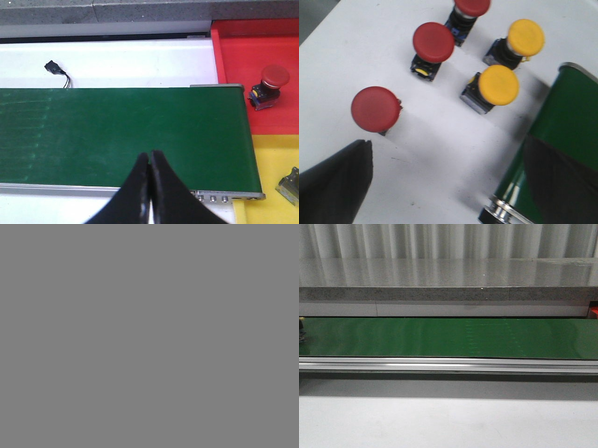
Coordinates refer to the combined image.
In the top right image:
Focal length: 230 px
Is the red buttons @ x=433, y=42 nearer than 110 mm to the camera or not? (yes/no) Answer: No
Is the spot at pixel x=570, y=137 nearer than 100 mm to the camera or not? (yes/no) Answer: No
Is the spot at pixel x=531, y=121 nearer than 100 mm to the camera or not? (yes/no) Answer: No
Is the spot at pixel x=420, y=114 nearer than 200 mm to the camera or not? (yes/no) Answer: No
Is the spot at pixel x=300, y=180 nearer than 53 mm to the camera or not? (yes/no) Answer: No
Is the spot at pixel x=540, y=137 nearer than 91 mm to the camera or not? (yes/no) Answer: No
